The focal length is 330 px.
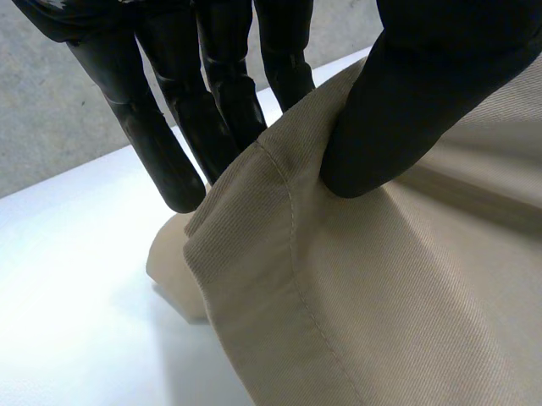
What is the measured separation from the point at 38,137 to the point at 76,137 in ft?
0.194

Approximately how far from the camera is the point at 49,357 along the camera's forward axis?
0.802ft

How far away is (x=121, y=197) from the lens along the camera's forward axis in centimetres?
45.7

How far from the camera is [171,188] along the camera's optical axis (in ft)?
0.392

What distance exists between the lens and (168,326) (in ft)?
0.788

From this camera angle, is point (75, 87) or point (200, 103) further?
point (75, 87)

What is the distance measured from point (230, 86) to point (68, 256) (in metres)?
0.318

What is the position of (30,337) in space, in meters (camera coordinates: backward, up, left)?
(-0.268, -0.107, 0.197)

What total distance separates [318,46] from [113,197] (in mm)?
576

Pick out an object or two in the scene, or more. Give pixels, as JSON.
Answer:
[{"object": "shorts", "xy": [364, 296]}]

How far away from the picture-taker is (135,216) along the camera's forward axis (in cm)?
39.9

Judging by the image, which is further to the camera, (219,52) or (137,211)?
(137,211)

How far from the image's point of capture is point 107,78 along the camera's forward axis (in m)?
0.110

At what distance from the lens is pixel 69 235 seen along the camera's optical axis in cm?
40.1

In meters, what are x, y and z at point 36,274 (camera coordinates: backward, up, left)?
(-0.344, -0.072, 0.246)

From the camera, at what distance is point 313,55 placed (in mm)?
771

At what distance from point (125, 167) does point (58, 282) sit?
10.65 inches

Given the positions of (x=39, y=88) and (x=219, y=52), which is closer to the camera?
(x=219, y=52)
